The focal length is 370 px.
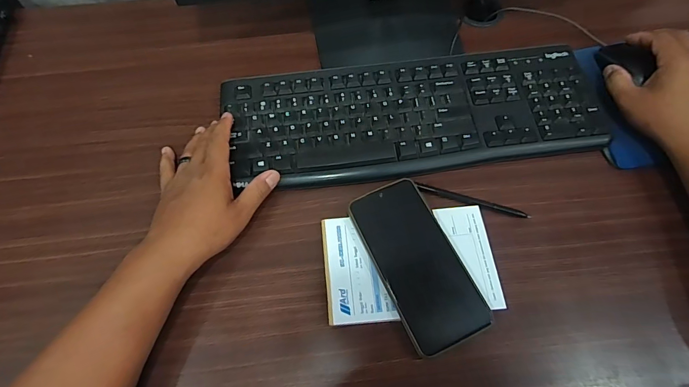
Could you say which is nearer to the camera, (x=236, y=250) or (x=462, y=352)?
(x=462, y=352)

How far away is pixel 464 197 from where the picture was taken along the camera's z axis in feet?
1.310

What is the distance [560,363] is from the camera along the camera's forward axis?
1.103ft

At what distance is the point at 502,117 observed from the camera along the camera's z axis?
424mm

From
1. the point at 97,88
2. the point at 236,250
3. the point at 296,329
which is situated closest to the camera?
the point at 296,329

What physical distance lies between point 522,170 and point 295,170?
250 millimetres

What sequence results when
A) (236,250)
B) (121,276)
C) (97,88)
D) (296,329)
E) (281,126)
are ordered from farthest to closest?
1. (97,88)
2. (281,126)
3. (236,250)
4. (296,329)
5. (121,276)

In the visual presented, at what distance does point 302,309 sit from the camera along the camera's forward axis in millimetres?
355

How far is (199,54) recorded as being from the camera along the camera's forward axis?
49.4 centimetres

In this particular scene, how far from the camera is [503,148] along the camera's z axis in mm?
411

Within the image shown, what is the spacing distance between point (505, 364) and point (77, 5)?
744 mm

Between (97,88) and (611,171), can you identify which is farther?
(97,88)

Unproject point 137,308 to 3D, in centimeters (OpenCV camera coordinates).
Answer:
(-16.9, 9.4, 30.1)

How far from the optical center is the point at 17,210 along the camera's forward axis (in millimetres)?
398

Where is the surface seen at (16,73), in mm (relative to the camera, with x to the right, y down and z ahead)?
(-429, -157, 482)

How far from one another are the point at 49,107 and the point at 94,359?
1.148 feet

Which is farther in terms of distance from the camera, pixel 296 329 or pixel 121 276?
pixel 296 329

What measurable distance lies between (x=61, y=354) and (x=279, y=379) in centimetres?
17.1

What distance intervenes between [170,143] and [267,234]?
168mm

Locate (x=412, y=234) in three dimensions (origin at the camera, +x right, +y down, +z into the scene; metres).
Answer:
(0.068, 0.041, 0.369)

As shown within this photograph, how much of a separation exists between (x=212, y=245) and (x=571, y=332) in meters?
0.345

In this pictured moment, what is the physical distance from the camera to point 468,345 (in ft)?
1.122

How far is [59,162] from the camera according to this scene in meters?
0.428
